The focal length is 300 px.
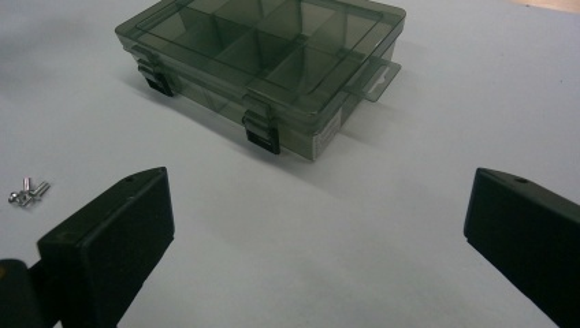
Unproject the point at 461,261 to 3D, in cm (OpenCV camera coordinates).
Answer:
(9.7, 5.4, 16.5)

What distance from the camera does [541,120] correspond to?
213 millimetres

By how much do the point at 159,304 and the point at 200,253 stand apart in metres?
0.03

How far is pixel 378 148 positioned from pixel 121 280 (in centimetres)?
18.1

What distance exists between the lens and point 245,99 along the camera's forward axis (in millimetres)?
186

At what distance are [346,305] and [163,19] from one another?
10.58 inches

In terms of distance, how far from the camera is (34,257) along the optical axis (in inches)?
7.43

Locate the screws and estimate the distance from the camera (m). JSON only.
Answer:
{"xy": [26, 192], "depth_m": 0.214}

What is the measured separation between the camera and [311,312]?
15.7cm

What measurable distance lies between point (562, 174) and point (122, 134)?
0.32 metres

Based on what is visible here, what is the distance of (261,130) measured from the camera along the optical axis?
194 mm

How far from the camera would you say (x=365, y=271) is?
166mm

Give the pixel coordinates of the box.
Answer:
[270, 62]

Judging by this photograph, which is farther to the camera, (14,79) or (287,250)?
(14,79)

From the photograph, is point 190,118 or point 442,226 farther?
point 190,118

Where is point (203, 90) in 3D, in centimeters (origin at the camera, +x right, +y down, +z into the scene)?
(-6.6, -5.7, 22.8)

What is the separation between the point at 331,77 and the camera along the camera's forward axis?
18.6 centimetres

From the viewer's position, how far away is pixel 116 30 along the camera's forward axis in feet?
0.80
